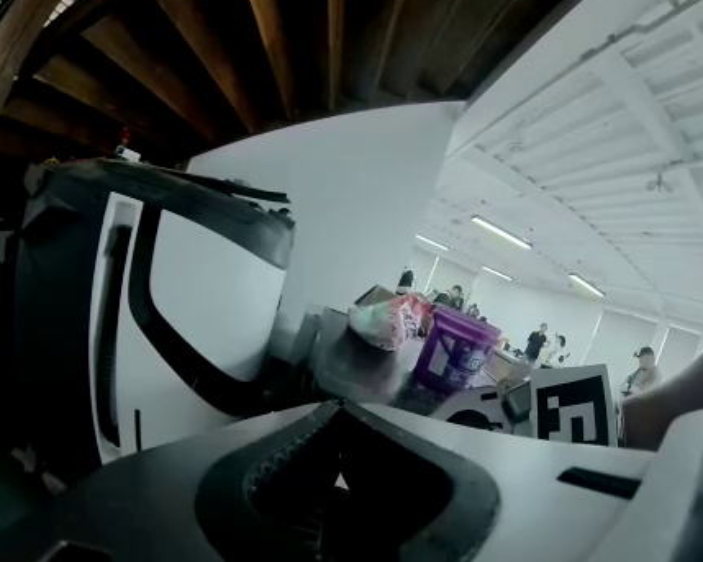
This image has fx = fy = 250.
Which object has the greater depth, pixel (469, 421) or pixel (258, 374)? Pixel (258, 374)
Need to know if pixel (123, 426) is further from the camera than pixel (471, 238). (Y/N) N
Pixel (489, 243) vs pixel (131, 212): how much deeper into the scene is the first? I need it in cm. 427.9cm
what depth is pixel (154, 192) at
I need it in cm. 36.4cm
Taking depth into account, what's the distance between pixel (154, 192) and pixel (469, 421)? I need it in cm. 58.6cm
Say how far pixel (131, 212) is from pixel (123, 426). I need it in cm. 46.8cm
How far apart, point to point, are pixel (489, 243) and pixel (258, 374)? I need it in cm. 512.7cm
